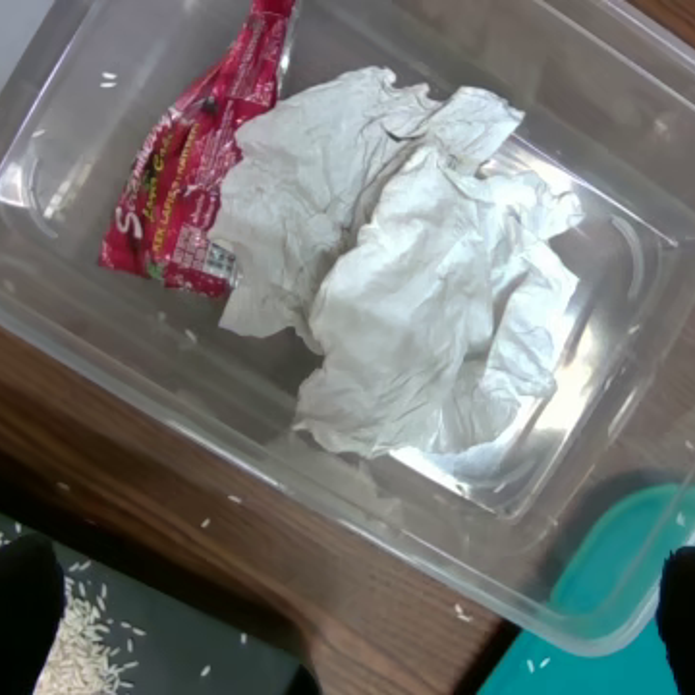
(1) Along the approach vector, what's the offset from the TCP to the red wrapper at (x=157, y=244)? Report lengths in centimeters. Roughly is fine. Tell me briefly.
Solution: 18 cm from the fingertips.
(2) How far must the arm move sideways so the gripper is aligned with the red wrapper at (x=157, y=244)? Report lengths in centimeters. Roughly is fine. Tell me briefly.
Solution: Close to 9 cm left.
